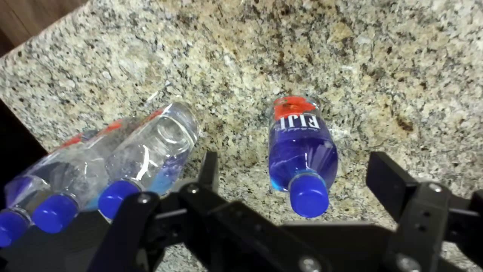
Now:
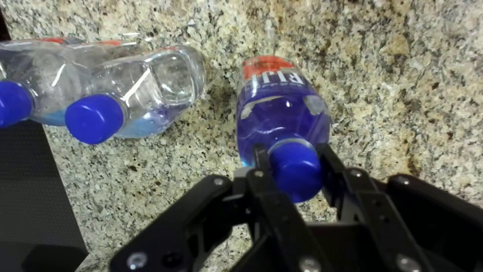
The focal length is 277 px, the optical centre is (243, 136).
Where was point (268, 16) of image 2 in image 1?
[223, 53]
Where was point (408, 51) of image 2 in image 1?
[352, 32]
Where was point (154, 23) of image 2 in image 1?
[140, 95]
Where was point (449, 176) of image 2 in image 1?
[441, 119]
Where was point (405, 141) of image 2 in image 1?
[386, 105]
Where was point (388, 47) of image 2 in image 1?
[333, 36]
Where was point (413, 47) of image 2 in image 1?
[354, 27]
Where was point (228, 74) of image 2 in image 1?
[213, 110]
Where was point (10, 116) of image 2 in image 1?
[66, 218]
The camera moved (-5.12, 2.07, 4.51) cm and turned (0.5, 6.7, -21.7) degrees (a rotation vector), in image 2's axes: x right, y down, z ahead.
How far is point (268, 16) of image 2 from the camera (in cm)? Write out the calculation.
In image 1: (223, 53)
Lens distortion: small
Without the rotation = (223, 53) rotated by (-0.5, -6.7, 21.7) degrees = (223, 47)
Shift in x = 223 - 268 = -45 px
Pixels from centre = 223 - 243 = -20 px
Depth = (focal length · move right - pixels from centre · move ahead) / shift = (277 · (-5.12) - (-20) · 4.51) / (-45) = (-1418.24 - (-90.2)) / (-45) = -1328.04 / (-45) = 29.5 cm
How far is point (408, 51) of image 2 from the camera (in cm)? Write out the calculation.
In image 1: (352, 32)
Lens distortion: small
Without the rotation = (352, 32) rotated by (-0.5, -6.7, 21.7) degrees = (345, 79)
Shift in x = 345 - 408 = -63 px
Pixels from centre = 345 - 243 = 102 px
Depth = (focal length · move right - pixels from centre · move ahead) / shift = (277 · (-5.12) - 102 · 4.51) / (-63) = (-1418.24 - 460.02) / (-63) = -1878.26 / (-63) = 29.8 cm
